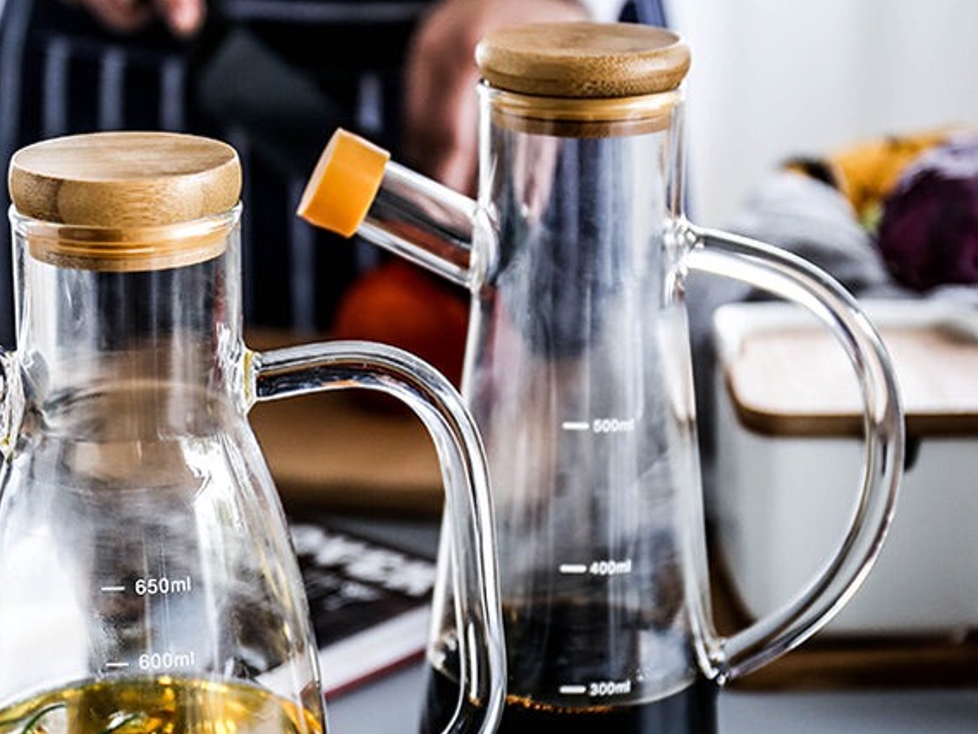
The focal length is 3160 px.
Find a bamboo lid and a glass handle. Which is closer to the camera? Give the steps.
Bamboo lid: pixel (126, 198), depth ≈ 72.0 cm
Glass handle: pixel (458, 538), depth ≈ 79.5 cm
Compare the depths: 72.0 < 79.5
Answer: bamboo lid
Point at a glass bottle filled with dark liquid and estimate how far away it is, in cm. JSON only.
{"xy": [597, 478], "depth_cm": 82.4}
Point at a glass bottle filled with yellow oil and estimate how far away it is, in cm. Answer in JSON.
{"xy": [153, 623], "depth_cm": 76.5}
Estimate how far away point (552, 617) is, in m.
0.830
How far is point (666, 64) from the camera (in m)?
0.783
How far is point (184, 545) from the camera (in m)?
0.766
